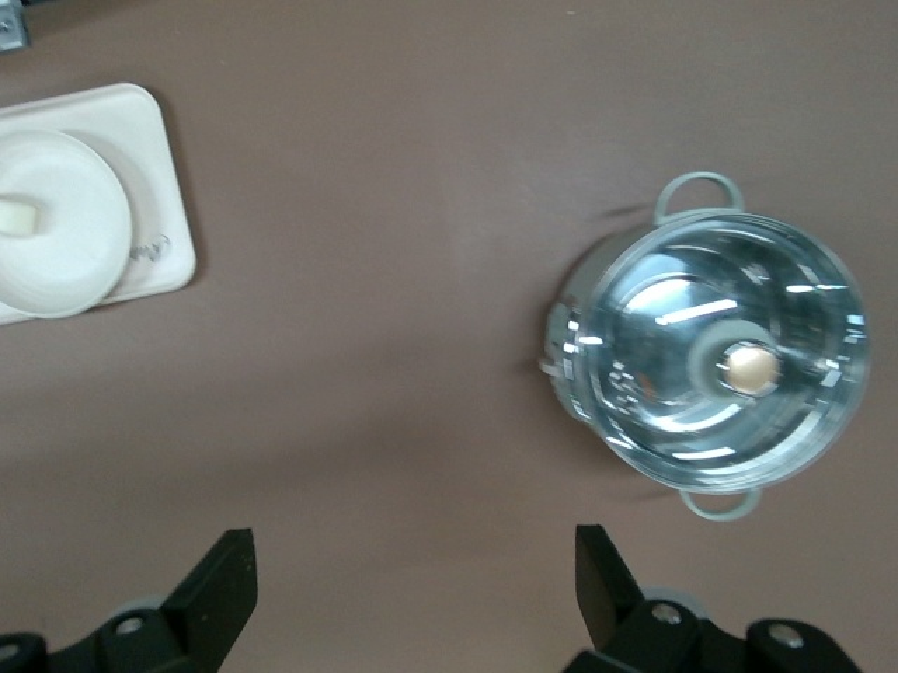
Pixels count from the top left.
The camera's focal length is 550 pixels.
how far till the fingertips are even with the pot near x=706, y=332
Roughly 27.5 centimeters.
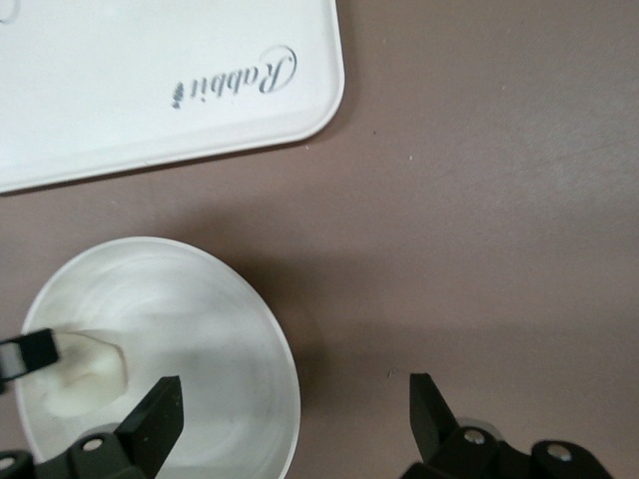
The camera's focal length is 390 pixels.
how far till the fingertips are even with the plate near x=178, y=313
Roughly 9.8 centimeters.
